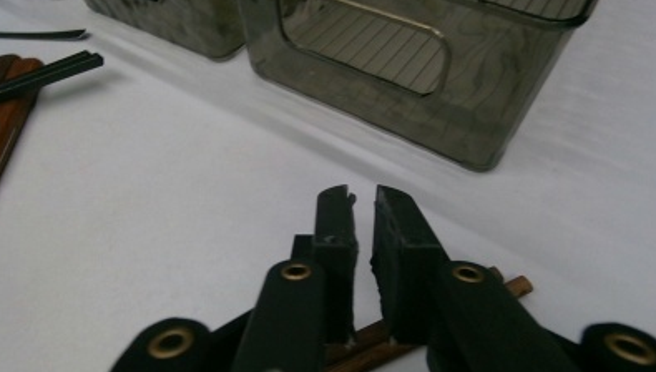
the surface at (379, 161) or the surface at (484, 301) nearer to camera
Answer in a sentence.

I'd say the surface at (484, 301).

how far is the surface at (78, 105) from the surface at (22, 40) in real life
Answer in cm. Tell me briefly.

Roughly 10.5cm in a straight line.

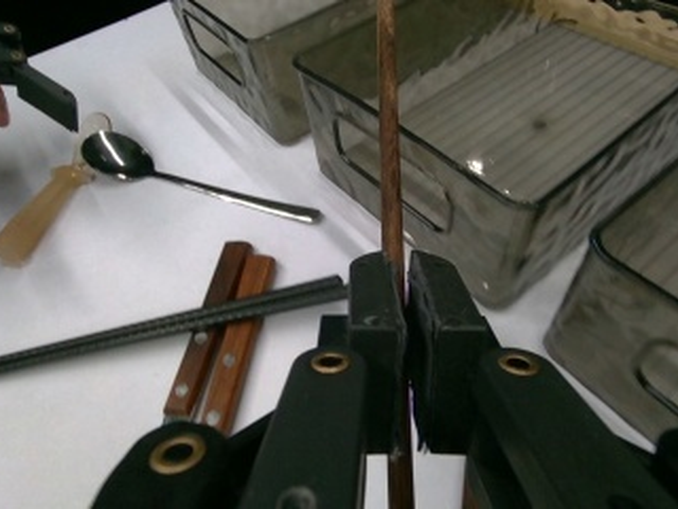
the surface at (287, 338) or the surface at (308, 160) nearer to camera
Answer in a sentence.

I'd say the surface at (287, 338).

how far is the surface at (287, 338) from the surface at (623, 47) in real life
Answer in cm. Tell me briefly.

Roughly 32.6cm in a straight line.

